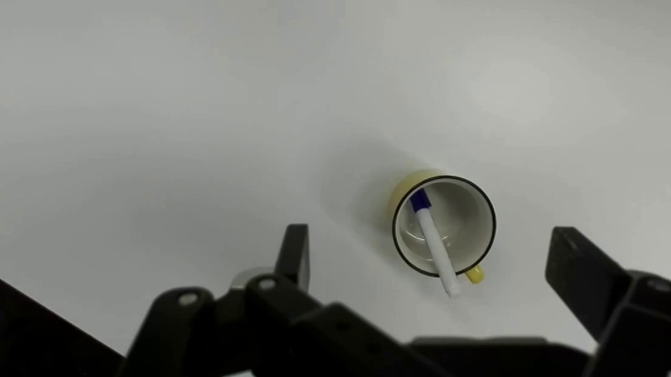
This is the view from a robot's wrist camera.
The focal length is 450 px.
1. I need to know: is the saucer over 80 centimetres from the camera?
No saucer in view, so I can't say.
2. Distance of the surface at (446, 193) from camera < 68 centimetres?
yes
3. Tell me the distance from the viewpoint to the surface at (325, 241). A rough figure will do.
Approximately 50 centimetres.
